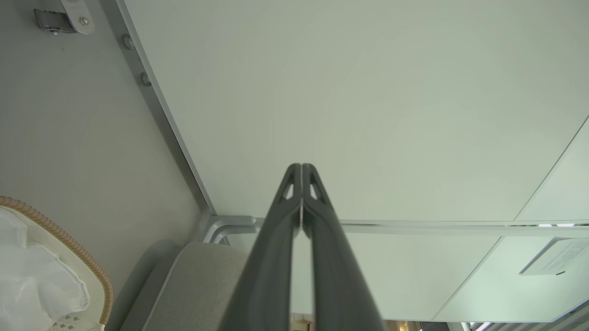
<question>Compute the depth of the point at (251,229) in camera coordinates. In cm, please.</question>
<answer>approx. 89.1 cm</answer>
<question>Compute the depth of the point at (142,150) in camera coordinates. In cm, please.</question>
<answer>approx. 62.3 cm</answer>
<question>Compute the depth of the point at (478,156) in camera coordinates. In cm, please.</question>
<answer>approx. 58.8 cm</answer>
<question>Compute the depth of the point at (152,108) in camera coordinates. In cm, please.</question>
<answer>approx. 66.0 cm</answer>
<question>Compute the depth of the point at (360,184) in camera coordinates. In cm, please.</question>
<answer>approx. 71.0 cm</answer>
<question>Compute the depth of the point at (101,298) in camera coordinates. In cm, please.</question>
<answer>approx. 36.0 cm</answer>
